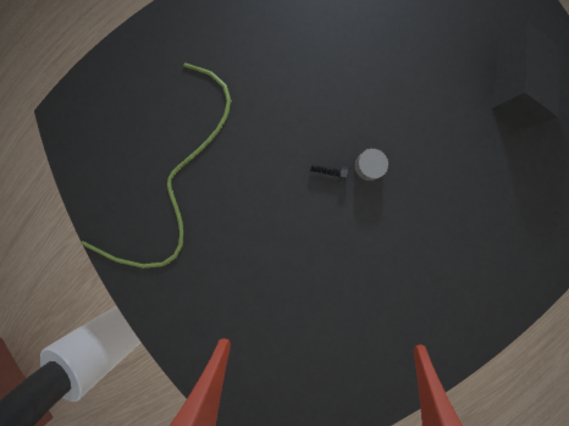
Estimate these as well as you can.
**Work out how far left or right the bolt at pixel (331,171) is from the claw. [centimetres] Return JSON. Use signs: + is right.**
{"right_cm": 0.4}

**How far left or right of the fingertips is the cap at pixel (371,164) in centimetres? Return JSON. Positive means right.**
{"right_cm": 4.1}

**Please estimate how far the cap at pixel (371,164) lies ahead of the gripper tips along its pointing axis. [centimetres] Return JSON.**
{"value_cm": 19.0}

